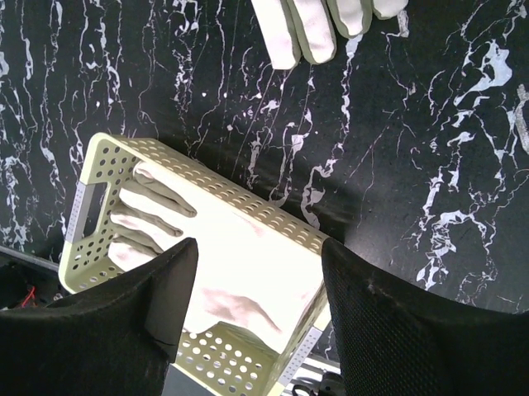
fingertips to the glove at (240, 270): 223mm
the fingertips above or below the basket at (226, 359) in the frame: above
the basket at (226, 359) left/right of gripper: left
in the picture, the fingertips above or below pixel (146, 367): above
